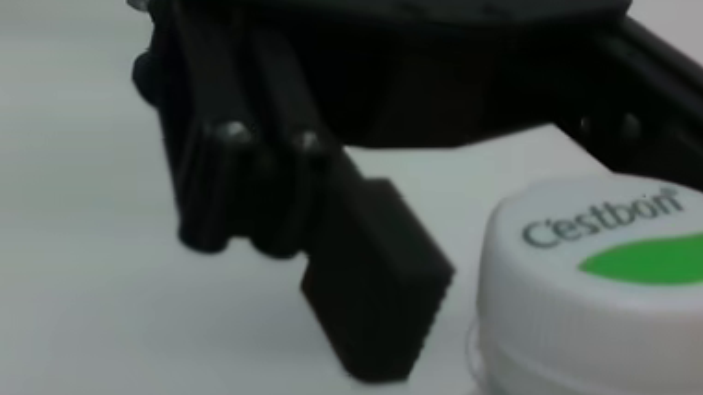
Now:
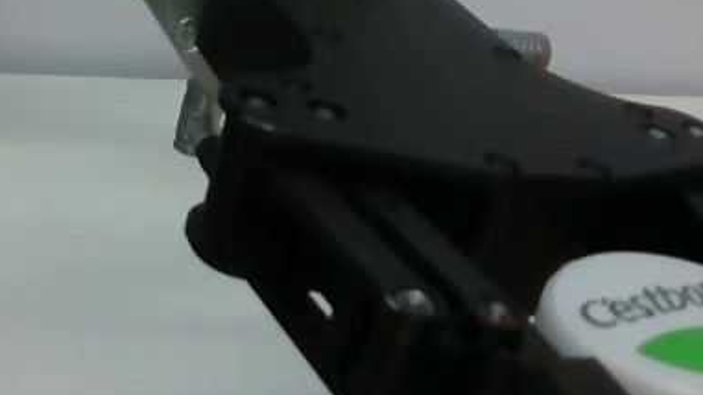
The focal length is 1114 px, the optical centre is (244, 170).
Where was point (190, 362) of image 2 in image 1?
[155, 246]
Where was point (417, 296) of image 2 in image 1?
moved
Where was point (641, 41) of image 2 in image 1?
out of view
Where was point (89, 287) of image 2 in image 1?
[54, 178]
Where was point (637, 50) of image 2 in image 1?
out of view
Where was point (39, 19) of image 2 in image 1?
out of view
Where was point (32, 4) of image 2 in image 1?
out of view
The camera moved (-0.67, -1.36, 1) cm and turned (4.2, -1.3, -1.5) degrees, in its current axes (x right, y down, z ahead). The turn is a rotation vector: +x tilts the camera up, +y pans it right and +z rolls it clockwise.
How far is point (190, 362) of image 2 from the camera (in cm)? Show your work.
Same point in image 1: (155, 246)
Lens distortion: small
With the camera's turn undone = (155, 246) rotated by (-4.2, 1.3, 1.5) degrees = (177, 326)
Parallax in y = 326 - 362 = -36 px
Pixels from centre = 326 - 170 = 156 px
Depth = (focal length × move down - pixels from centre × move ahead) / parallax = (1114 × (-1.36) - 156 × 1) / (-36) = (-1515.04 - 156) / (-36) = -1671.04 / (-36) = 46.4 cm
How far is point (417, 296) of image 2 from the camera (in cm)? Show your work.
Same point in image 1: it moved, so can't triangulate
Depth ≈ 16.1 cm
